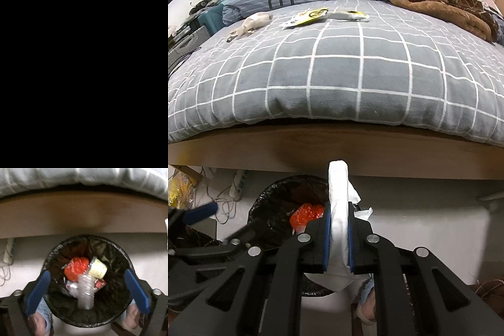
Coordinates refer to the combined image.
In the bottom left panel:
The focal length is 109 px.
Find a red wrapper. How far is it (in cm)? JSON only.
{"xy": [76, 270], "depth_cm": 40.2}
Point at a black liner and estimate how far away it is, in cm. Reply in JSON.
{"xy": [52, 254], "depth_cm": 29.6}
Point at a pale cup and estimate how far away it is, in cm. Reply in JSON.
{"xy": [97, 270], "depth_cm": 41.6}
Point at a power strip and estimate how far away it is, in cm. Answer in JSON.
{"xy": [10, 250], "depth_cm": 47.6}
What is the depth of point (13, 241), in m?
0.500
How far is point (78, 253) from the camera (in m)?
0.396
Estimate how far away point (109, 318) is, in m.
0.261
